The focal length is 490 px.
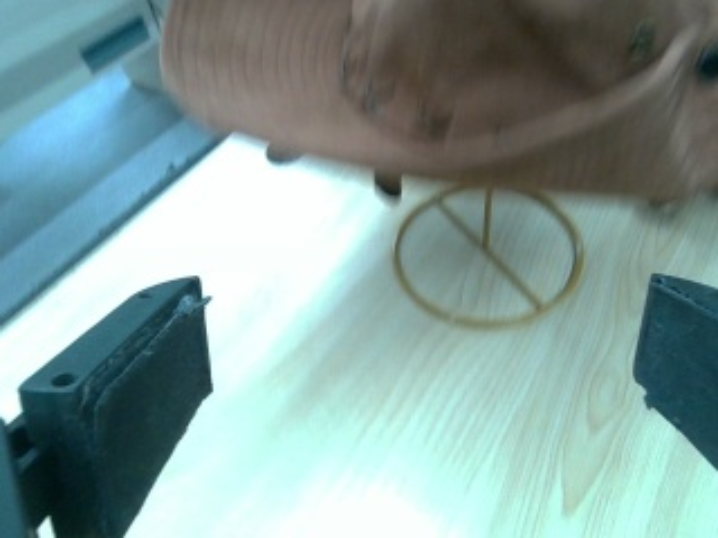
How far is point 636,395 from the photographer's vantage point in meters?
0.313

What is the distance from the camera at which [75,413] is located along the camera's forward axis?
0.201 feet

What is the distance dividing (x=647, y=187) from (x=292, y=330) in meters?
0.268

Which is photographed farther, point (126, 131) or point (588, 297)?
point (126, 131)

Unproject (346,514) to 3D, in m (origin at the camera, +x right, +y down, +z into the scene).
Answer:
(-0.008, 0.152, 0.300)

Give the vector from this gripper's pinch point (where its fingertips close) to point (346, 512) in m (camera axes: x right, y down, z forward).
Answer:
(-0.019, 0.143, 0.187)

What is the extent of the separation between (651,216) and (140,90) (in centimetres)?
193.6

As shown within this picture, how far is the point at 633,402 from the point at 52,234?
1.561m

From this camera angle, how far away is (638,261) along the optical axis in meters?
0.377

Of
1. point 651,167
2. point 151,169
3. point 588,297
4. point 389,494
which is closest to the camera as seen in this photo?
point 651,167

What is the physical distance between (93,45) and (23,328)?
44.52 inches

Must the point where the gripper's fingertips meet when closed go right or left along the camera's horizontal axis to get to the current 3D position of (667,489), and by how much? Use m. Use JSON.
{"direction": "right", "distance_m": 0.167}

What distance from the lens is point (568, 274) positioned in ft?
1.248

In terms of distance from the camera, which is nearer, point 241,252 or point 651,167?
point 651,167

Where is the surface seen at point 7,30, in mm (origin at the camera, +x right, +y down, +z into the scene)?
(-801, -545, 1118)

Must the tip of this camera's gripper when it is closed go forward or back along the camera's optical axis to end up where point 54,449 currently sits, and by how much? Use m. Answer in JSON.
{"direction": "back", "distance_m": 0.051}

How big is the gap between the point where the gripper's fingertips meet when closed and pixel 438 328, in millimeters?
265

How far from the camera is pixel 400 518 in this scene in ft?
0.962

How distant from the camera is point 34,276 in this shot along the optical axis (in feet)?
4.367

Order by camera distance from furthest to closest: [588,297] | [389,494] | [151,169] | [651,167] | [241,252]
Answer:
[151,169] → [241,252] → [588,297] → [389,494] → [651,167]

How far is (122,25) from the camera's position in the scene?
132.0cm

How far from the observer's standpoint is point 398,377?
0.351m

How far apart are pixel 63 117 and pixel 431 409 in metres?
2.008

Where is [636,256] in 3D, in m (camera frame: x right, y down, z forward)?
(0.220, -0.010, 0.381)

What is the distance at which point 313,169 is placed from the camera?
0.513m

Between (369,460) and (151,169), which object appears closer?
(369,460)

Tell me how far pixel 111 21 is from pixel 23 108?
323 millimetres
